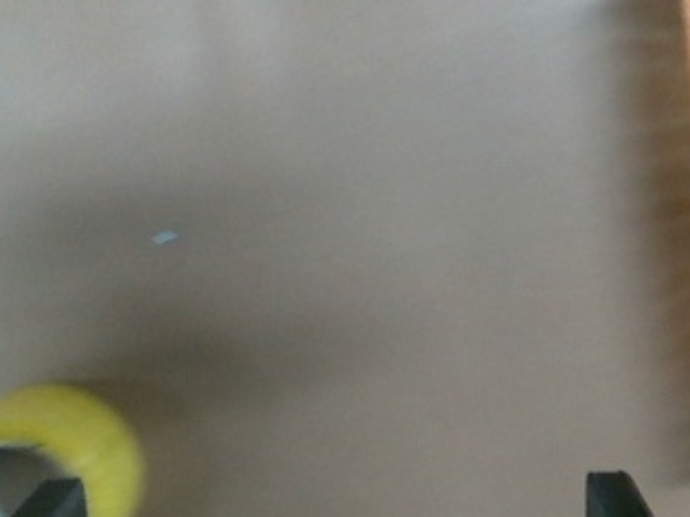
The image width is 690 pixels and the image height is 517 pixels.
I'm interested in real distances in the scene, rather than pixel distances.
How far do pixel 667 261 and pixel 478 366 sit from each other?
122mm

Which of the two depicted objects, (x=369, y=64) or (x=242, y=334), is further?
(x=242, y=334)

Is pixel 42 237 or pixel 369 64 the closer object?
pixel 369 64

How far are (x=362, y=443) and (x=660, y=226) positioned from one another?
209mm

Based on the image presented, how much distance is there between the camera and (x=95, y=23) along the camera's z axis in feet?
1.535

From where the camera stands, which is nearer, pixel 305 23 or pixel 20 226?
pixel 305 23

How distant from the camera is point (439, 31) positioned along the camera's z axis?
45.6 centimetres

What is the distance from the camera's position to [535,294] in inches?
18.78

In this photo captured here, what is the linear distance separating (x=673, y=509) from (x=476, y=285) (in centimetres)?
17.4

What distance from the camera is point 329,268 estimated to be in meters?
0.484

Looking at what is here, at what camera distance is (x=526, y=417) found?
490 mm

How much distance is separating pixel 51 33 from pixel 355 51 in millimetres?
170

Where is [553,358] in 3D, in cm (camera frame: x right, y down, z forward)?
(11.9, 5.6, 48.2)

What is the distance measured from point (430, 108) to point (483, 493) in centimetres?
22.4

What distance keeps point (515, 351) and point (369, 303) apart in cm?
8.8

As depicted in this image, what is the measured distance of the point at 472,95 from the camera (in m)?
0.461

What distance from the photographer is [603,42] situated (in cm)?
45.0

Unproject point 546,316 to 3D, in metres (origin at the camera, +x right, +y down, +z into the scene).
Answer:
(0.114, 0.032, 0.479)

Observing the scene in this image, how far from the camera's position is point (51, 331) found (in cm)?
50.2

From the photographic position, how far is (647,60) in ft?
1.477

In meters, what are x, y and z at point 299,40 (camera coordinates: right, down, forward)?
(-0.025, -0.121, 0.462)
